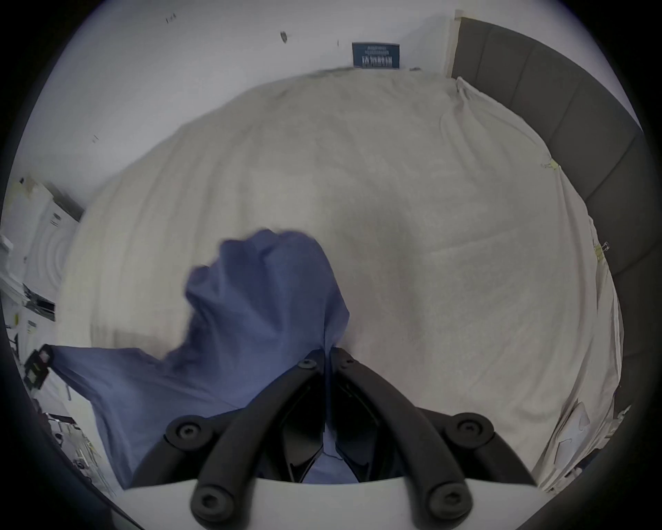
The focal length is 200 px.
point [468, 357]/point [436, 193] farther from lens: point [436, 193]
more distant of point [275, 173] / point [234, 125]: point [234, 125]
nearer of point [461, 411] and point [376, 186]: point [461, 411]
viewer distance to point [397, 241]: 0.194 metres
line length point [461, 411] to point [436, 193]: 0.245 metres
